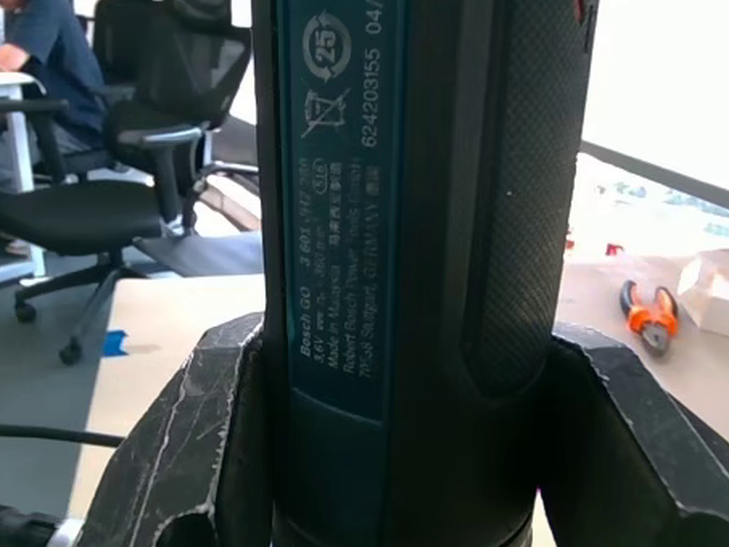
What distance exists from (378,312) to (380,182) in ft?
0.044

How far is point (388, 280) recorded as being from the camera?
0.063 meters

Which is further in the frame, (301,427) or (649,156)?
(649,156)

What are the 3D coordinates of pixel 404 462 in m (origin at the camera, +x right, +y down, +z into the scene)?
(0.004, 0.021, 0.071)

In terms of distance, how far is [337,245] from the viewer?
0.064 m

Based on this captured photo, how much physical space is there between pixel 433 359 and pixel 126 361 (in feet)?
1.641

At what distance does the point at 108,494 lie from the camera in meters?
0.060

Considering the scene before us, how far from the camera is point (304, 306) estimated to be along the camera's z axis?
0.226 ft

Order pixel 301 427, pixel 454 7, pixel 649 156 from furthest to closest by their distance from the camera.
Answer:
pixel 649 156 → pixel 301 427 → pixel 454 7

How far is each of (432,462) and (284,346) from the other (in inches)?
0.83

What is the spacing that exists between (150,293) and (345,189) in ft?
1.997

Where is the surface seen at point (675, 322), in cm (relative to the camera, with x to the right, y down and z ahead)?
(31.3, 4.9, 64.1)

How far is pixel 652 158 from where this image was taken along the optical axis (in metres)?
1.161

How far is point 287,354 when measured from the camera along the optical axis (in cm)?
7.3

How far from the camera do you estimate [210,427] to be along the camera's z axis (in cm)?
6.4

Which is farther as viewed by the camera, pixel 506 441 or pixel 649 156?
pixel 649 156

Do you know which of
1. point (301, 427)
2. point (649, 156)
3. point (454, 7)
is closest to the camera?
point (454, 7)

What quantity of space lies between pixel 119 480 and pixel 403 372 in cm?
3.0

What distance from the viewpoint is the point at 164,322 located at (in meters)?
0.580

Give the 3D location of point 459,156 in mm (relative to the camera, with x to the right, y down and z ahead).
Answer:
(9, -11, 59)

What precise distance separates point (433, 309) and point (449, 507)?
26 mm

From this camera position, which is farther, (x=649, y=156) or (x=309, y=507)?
(x=649, y=156)

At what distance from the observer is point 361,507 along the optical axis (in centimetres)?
7.5
